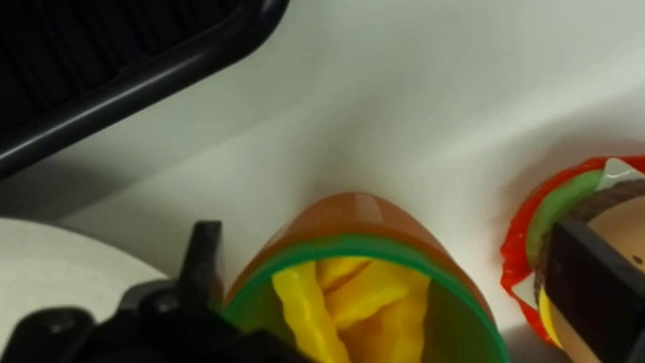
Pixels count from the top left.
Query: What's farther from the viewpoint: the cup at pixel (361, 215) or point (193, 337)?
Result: The cup at pixel (361, 215)
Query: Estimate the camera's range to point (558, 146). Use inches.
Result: 9.2 inches
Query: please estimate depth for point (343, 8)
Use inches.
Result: 8.7 inches
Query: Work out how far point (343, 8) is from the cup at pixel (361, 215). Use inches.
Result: 3.1 inches
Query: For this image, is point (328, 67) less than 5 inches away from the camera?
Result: No
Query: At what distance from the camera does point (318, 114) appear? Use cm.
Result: 23.4 centimeters
